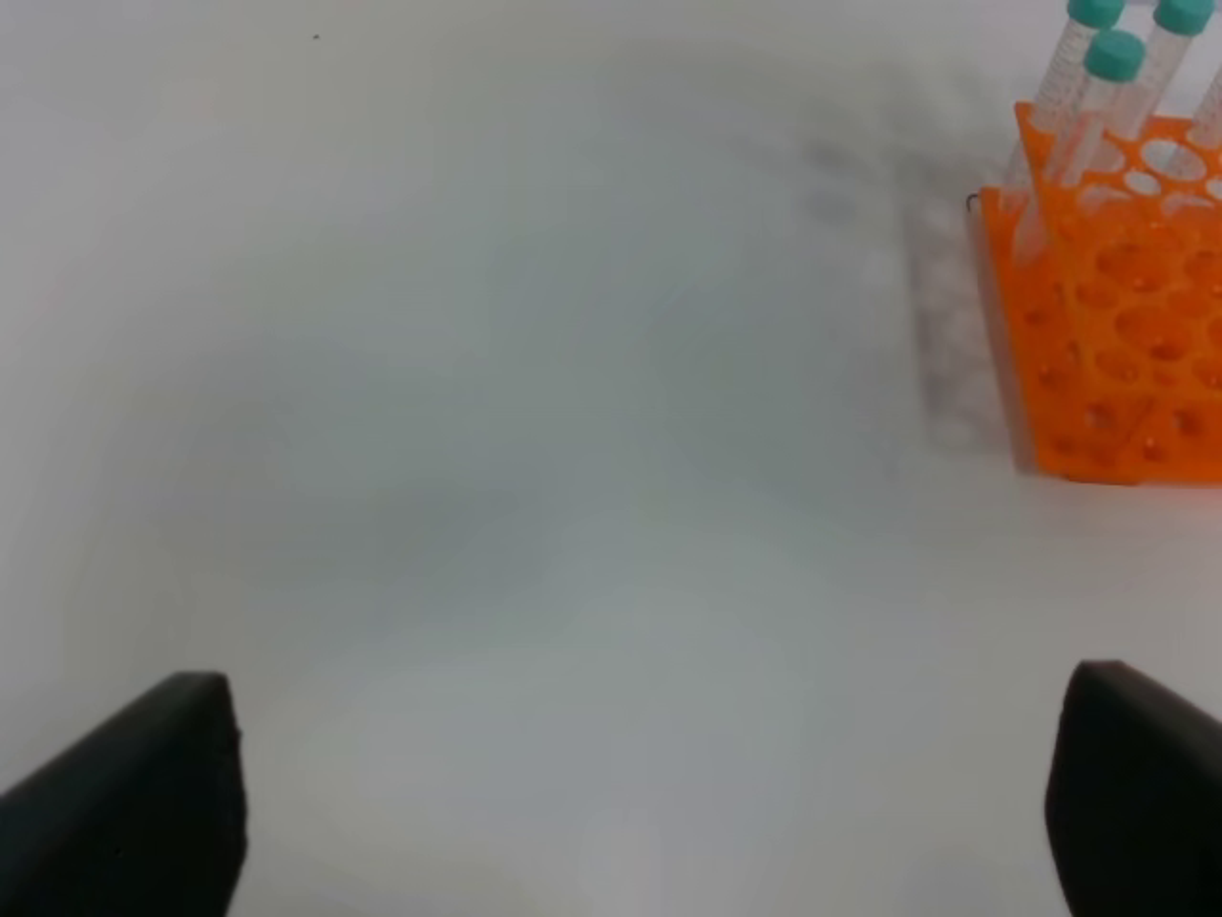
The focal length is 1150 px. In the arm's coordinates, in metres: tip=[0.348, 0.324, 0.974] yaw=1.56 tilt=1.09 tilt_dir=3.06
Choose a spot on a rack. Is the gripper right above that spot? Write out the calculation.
Rack: pixel (1125, 323)
Where the gripper would land: below the picture
Error right in the picture ≈ 0.211 m
Error up in the picture ≈ 0.261 m
Picture right, in the arm's axes = (cos(yaw), sin(yaw)) = (cos(1.56), sin(1.56)) = (0.011, 1.000)
Picture up, in the arm's axes = (-sin(yaw), cos(yaw)) = (-1.000, 0.011)
Move = error right * picture right + error up * picture up = 0.211 * (0.011, 1.000) + 0.261 * (-1.000, 0.011) = (-0.259, 0.214) m
New position = tip + move = (0.348, 0.324) + (-0.259, 0.214) = (0.089, 0.538) m
Distance to move = sqrt((-0.259)^2 + 0.214^2) = 0.336 m
Lined up (within 0.02 m)? 0.336 >= 0.02, so no
